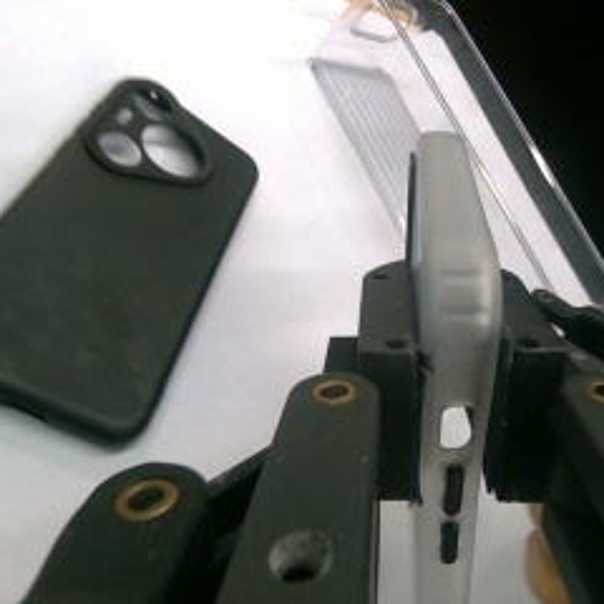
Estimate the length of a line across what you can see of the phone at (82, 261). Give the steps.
Real size ~ 7.7 cm
Edge pixels: (11, 205), (183, 341)
Size in the image = sqrt((183 - 11)**2 + (341 - 205)**2) = 219 px
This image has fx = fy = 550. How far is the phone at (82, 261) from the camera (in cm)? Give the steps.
Distance = focal length * real size / size in the image = 550 * 7.7 / 219 = 19.3 cm
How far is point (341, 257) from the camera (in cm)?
31.5
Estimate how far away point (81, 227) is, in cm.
20.8
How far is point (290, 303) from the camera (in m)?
0.27
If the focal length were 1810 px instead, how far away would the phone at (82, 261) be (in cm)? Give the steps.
Distance = focal length * real size / size in the image = 1810 * 7.7 / 219 = 63.6 cm
